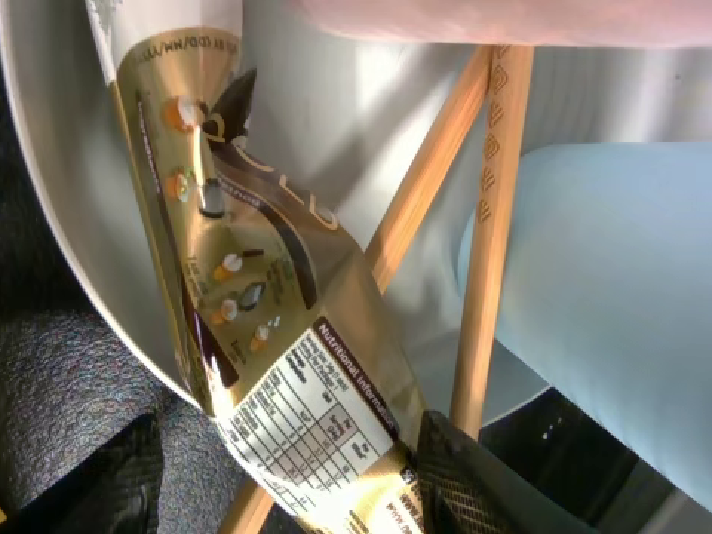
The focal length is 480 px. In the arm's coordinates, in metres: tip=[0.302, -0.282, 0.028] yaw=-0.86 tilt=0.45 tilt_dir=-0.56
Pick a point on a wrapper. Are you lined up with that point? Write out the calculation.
Wrapper: pixel (289, 356)
Spot straight below the gripper: (288, 438)
Offset right in the picture ≈ -0.007 m
Offset up in the picture ≈ 0.029 m
Picture right, in the arm's axes = (cos(yaw), sin(yaw)) = (cos(-0.86), sin(-0.86)) = (0.652, -0.758)
Picture up, in the arm's axes = (-sin(yaw), cos(yaw)) = (0.758, 0.652)
Move = offset right * picture right + offset up * picture up = -0.007 * (0.652, -0.758) + 0.029 * (0.758, 0.652) = (0.017, 0.024) m
New position = tip + move = (0.302, -0.282) + (0.017, 0.024) = (0.319, -0.258) m
Length of the move = sqrt(0.017^2 + 0.024^2) = 0.029 m
Lined up (within 0.02 m)? 0.029 >= 0.02, so no
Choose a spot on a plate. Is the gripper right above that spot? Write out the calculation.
Plate: pixel (349, 94)
Spot straight below the gripper: (288, 438)
Offset right in the picture ≈ 0.028 m
Offset up in the picture ≈ 0.065 m
Picture right, in the arm's axes = (cos(yaw), sin(yaw)) = (cos(-0.86), sin(-0.86)) = (0.652, -0.758)
Picture up, in the arm's axes = (-sin(yaw), cos(yaw)) = (0.758, 0.652)
Move = offset right * picture right + offset up * picture up = 0.028 * (0.652, -0.758) + 0.065 * (0.758, 0.652) = (0.068, 0.021) m
New position = tip + move = (0.302, -0.282) + (0.068, 0.021) = (0.370, -0.261) m
Length of the move = sqrt(0.068^2 + 0.021^2) = 0.071 m
Lined up (within 0.02 m)? 0.071 >= 0.02, so no
